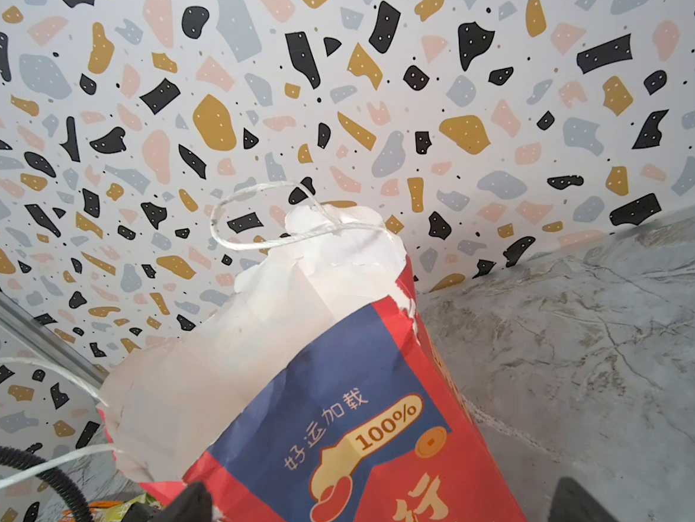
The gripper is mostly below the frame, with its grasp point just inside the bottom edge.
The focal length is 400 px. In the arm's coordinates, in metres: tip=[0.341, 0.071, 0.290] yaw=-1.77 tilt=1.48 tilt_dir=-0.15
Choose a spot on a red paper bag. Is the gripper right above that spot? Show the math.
Red paper bag: pixel (344, 401)
Going straight down, the gripper lands: below the image
Offset right in the image ≈ -0.039 m
Offset up in the image ≈ 0.076 m
Image right, in the arm's axes = (cos(yaw), sin(yaw)) = (cos(-1.77), sin(-1.77)) = (-0.198, -0.980)
Image up, in the arm's axes = (-sin(yaw), cos(yaw)) = (0.980, -0.198)
Move = offset right × image right + offset up × image up = -0.039 × (-0.198, -0.980) + 0.076 × (0.980, -0.198) = (0.082, 0.023) m
Target = tip + move = (0.341, 0.071) + (0.082, 0.023) = (0.423, 0.094) m
Distance to move = √(0.082² + 0.023²) = 0.085 m
Lined up (within 0.02 m)? 0.085 ≥ 0.02, so no
